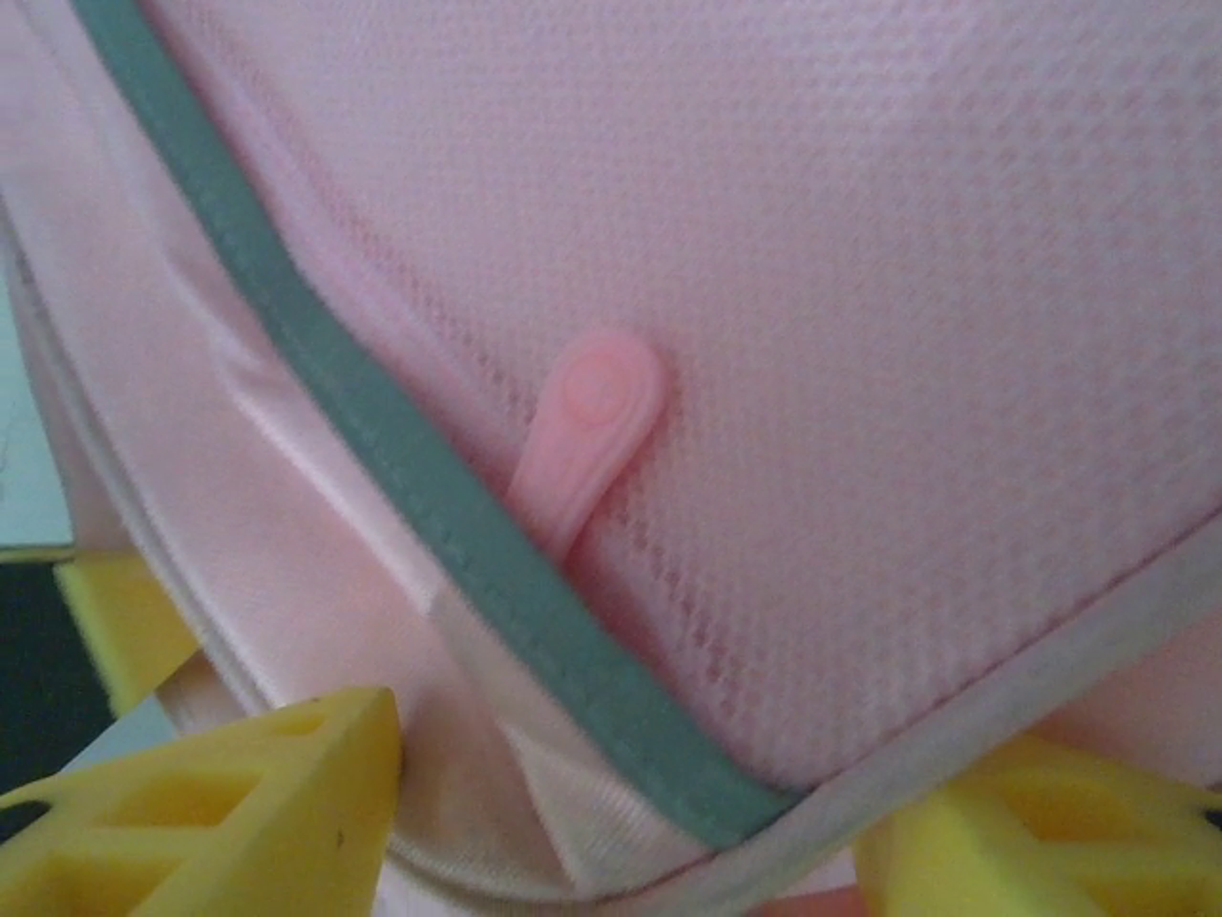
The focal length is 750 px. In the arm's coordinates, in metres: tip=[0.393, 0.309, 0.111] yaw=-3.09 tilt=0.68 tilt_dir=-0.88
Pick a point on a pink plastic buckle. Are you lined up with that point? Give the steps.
Pink plastic buckle: pixel (604, 428)
Spot straight below the gripper: (618, 726)
Error right in the image ≈ 0.008 m
Error up in the image ≈ 0.036 m
Image right, in the arm's axes = (cos(yaw), sin(yaw)) = (cos(-3.09), sin(-3.09)) = (-0.999, -0.052)
Image up, in the arm's axes = (-sin(yaw), cos(yaw)) = (0.052, -0.999)
Move = error right × image right + error up × image up = 0.008 × (-0.999, -0.052) + 0.036 × (0.052, -0.999) = (-0.006, -0.036) m
Goal = tip + move = (0.393, 0.309) + (-0.006, -0.036) = (0.387, 0.273) m
Length of the move = √((-0.006)² + (-0.036)²) = 0.036 m
Lined up (within 0.02 m)? 0.036 ≥ 0.02, so no
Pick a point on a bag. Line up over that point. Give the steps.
Bag: pixel (697, 392)
Spot straight below the gripper: (618, 726)
Error right in the image ≈ 0.017 m
Error up in the image ≈ 0.038 m
Image right, in the arm's axes = (cos(yaw), sin(yaw)) = (cos(-3.09), sin(-3.09)) = (-0.999, -0.052)
Image up, in the arm's axes = (-sin(yaw), cos(yaw)) = (0.052, -0.999)
Move = error right × image right + error up × image up = 0.017 × (-0.999, -0.052) + 0.038 × (0.052, -0.999) = (-0.015, -0.039) m
Goal = tip + move = (0.393, 0.309) + (-0.015, -0.039) = (0.378, 0.270) m
Length of the move = √((-0.015)² + (-0.039)²) = 0.042 m
Lined up before moving (within 0.02 m)? 0.042 ≥ 0.02, so no
